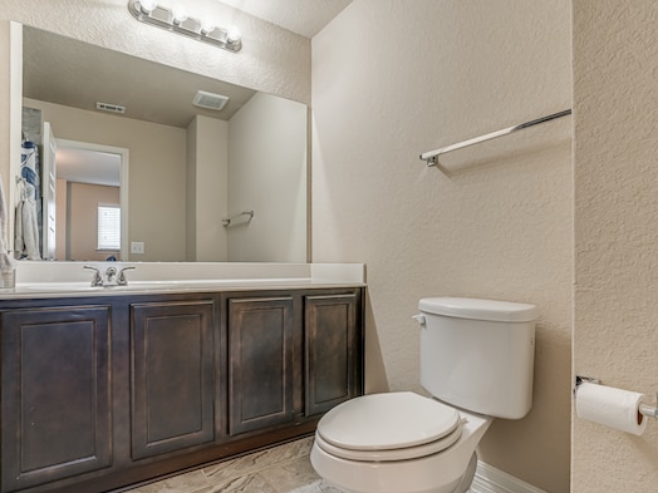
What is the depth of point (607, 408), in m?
0.662
